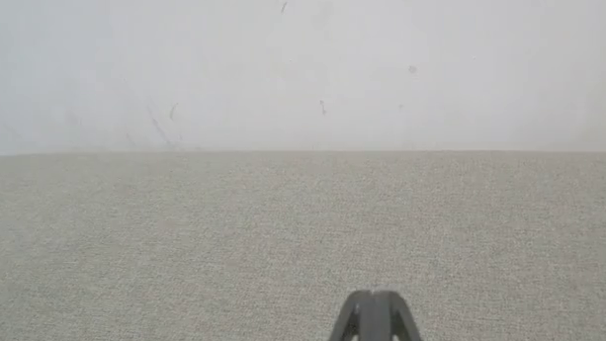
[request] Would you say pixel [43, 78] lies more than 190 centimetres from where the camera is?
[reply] No
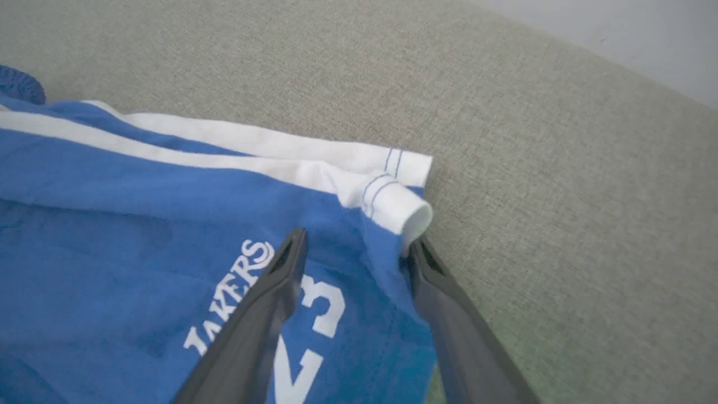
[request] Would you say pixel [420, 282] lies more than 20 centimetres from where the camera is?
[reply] No
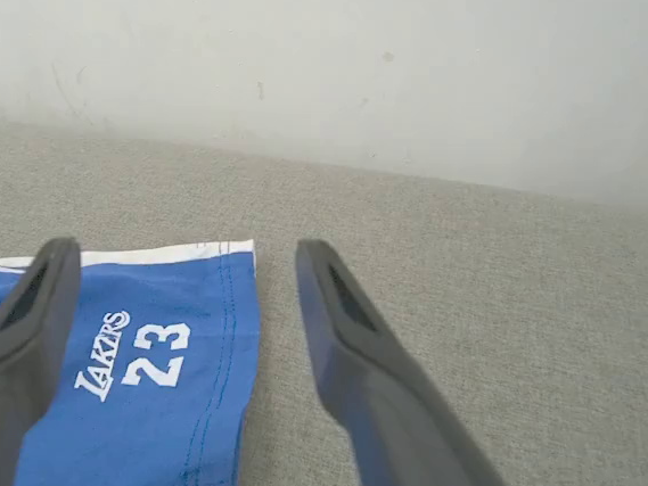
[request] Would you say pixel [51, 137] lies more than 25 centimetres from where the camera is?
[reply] Yes
